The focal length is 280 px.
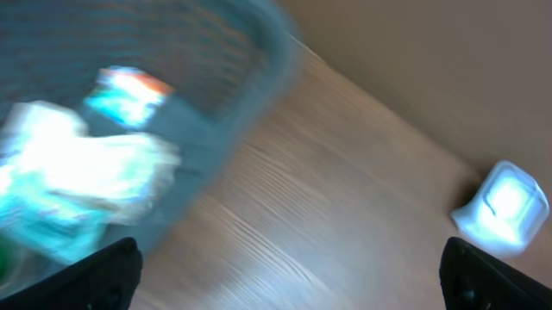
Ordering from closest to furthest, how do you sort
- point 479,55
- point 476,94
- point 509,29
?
1. point 509,29
2. point 479,55
3. point 476,94

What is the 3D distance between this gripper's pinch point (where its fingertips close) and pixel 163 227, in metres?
0.35

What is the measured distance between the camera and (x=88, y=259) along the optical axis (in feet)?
0.25

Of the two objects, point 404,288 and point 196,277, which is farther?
point 404,288

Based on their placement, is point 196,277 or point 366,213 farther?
point 366,213

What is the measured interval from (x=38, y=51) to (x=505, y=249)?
81.8 centimetres

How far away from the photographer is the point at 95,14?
366 mm

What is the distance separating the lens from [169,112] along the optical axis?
0.47m

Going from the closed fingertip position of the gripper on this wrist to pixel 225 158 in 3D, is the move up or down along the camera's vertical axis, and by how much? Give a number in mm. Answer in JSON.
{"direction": "up", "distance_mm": 29}

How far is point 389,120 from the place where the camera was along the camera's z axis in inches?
23.25

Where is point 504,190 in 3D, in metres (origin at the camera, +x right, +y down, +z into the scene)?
(0.398, 0.061, 0.486)

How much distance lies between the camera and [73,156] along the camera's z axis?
1.278 feet

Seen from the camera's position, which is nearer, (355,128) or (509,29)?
(509,29)

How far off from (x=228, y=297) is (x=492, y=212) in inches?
18.28

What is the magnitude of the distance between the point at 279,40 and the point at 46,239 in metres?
0.39

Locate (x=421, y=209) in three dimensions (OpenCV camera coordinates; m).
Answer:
(0.274, 0.102, 0.531)

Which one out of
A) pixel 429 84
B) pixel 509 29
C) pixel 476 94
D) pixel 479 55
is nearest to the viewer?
pixel 509 29

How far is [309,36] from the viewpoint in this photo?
62.7 cm

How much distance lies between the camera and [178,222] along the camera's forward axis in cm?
43.7

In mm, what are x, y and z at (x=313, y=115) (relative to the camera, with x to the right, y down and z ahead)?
(72, -80, 557)

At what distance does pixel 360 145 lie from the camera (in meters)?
0.55

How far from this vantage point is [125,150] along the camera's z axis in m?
0.41

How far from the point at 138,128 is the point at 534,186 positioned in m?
0.68

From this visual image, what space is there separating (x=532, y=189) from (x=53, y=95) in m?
0.78

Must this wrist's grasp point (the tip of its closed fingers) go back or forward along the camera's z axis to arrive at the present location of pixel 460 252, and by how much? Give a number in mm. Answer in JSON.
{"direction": "back", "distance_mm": 20}

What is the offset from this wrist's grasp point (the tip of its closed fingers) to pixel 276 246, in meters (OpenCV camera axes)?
(0.000, 0.114, 0.360)

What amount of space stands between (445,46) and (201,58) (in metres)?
0.40
